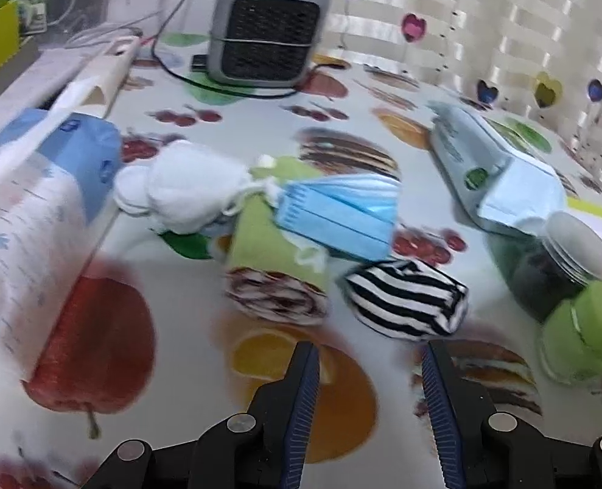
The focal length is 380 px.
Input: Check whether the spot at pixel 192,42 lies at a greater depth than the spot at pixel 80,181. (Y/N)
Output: Y
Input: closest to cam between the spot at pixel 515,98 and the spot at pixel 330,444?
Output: the spot at pixel 330,444
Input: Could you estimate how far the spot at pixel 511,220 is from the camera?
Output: 263 millimetres
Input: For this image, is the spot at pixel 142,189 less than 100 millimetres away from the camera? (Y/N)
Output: N
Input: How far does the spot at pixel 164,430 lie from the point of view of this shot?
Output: 147 millimetres
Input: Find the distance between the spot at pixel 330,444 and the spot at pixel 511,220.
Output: 219 millimetres
